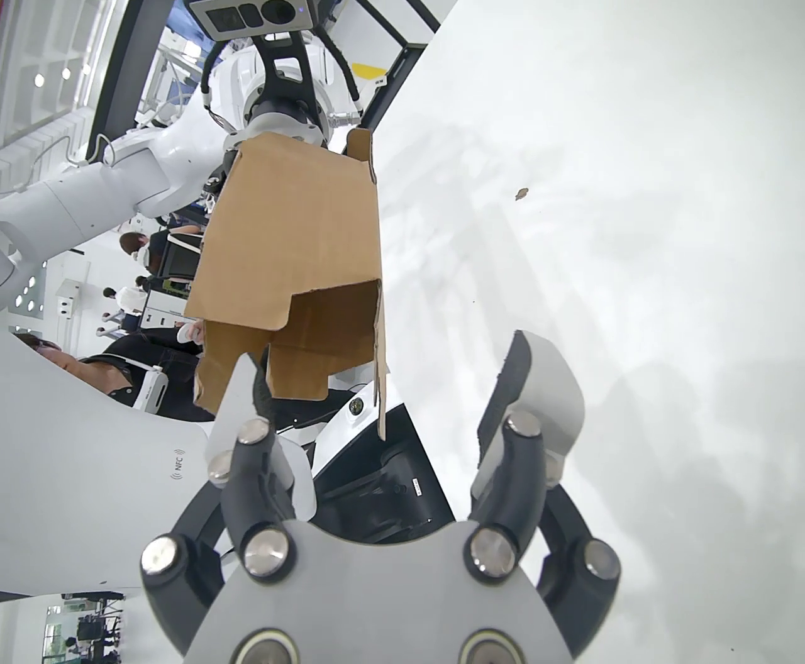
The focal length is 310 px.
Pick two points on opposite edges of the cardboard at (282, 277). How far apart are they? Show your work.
Physical size: about 15.9 cm
Edge pixels: (277, 135), (288, 397)
Size in the image = sqrt((288 - 277)^2 + (397 - 135)^2) = 262 px
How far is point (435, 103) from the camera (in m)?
0.46
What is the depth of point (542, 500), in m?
0.07
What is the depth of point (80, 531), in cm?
27.7
